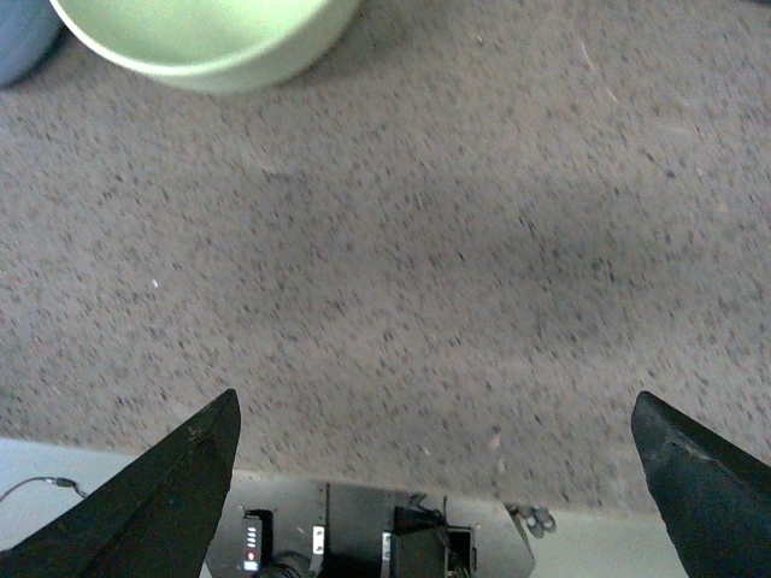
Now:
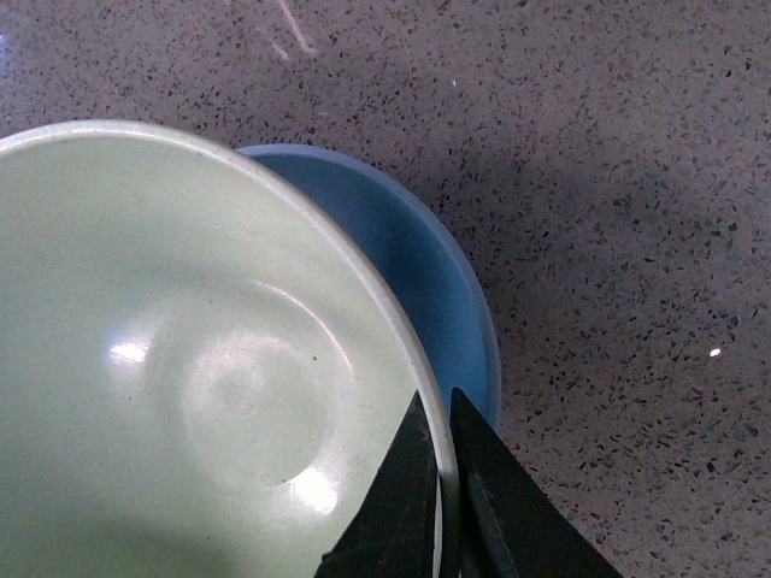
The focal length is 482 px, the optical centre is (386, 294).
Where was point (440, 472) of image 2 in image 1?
on the gripper
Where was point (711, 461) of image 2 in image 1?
out of view
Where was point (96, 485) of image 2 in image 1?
out of view
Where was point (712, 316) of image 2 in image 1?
out of view
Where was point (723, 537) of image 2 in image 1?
out of view
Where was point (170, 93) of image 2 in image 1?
out of view
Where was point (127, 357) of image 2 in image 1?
out of view
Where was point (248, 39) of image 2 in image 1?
out of view
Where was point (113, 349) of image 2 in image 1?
out of view
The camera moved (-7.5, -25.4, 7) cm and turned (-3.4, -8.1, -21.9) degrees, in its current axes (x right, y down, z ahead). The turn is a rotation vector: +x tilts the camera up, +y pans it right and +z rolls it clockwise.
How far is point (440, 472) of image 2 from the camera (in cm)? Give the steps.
Match in image 1: it moves with the camera, so can't triangulate
Depth by eye ≈ 7.8 cm
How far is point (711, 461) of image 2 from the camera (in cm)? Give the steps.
Match in image 1: out of view, so can't triangulate
Depth by eye ≈ 15.6 cm
